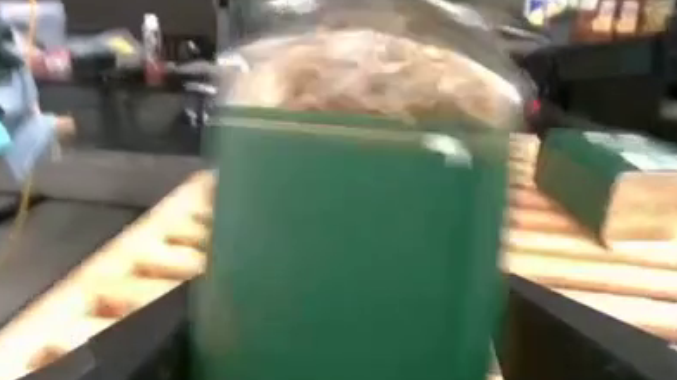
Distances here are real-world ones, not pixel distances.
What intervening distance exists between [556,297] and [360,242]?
37 mm

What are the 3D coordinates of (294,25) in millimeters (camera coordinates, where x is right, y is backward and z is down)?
(-6, -78, -23)

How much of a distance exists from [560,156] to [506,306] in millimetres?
199

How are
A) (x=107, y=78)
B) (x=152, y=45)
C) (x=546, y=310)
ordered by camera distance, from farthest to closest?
(x=152, y=45) > (x=107, y=78) > (x=546, y=310)

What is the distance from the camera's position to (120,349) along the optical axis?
0.07 m

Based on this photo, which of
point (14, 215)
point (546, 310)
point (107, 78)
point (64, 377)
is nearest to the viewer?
point (64, 377)

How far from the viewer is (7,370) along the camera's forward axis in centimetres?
13.7

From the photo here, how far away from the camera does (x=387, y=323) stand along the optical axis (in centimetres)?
7.4

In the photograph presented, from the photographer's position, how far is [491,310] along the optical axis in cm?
7.9

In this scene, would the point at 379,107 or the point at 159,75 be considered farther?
the point at 159,75

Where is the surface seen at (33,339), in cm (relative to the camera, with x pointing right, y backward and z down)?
(-8.6, -15.0, 4.2)

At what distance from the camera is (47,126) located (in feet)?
3.53

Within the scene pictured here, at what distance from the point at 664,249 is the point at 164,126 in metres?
3.49

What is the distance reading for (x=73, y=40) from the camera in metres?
2.16

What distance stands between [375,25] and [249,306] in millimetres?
42

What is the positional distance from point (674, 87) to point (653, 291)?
0.35 meters

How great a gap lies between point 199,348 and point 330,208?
0.089 feet

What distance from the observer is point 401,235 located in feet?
0.24

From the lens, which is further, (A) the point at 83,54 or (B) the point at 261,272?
(A) the point at 83,54

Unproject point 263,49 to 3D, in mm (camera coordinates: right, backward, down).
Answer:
(-11, -78, -20)

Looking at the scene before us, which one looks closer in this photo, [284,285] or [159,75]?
[284,285]

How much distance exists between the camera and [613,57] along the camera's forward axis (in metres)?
0.58

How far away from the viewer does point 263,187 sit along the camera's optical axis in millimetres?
72
